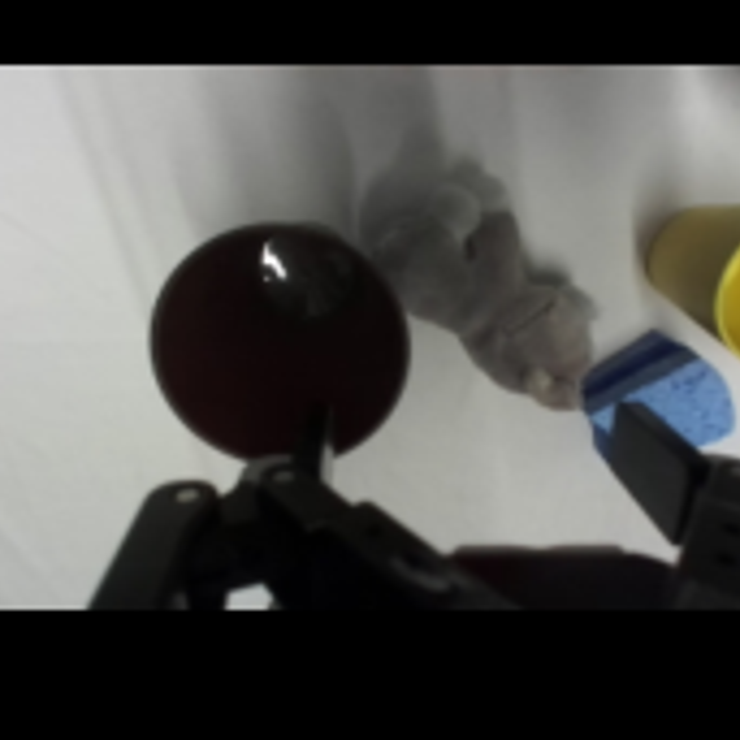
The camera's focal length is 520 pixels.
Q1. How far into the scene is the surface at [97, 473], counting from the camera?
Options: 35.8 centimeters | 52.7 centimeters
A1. 35.8 centimeters

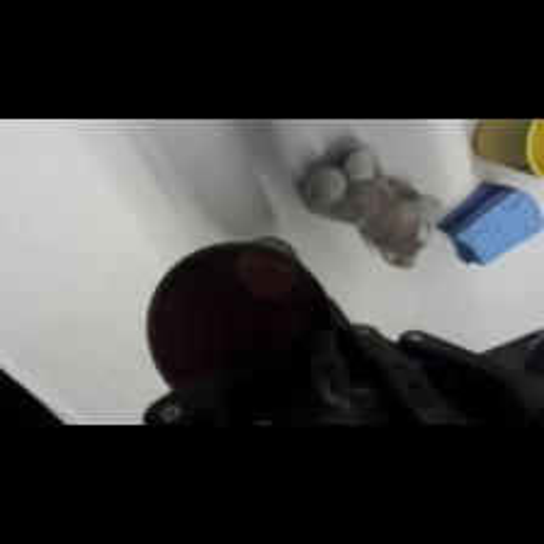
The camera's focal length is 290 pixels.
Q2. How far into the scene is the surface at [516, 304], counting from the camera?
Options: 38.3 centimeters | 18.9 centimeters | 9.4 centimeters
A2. 38.3 centimeters

